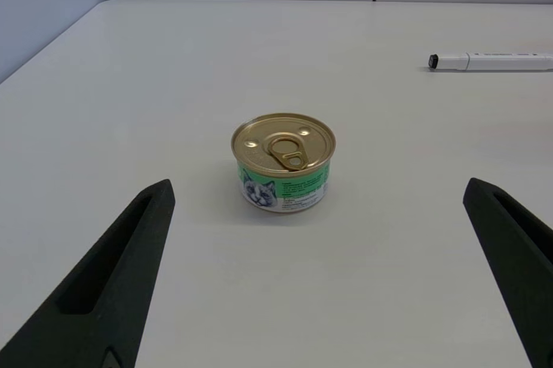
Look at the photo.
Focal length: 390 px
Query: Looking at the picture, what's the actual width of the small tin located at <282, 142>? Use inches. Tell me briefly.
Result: The physical width of the small tin located at <282, 142> comes out to 2.1 inches.
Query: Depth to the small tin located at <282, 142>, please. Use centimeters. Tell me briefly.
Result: The range from the camera to the small tin located at <282, 142> is 24.6 centimeters.
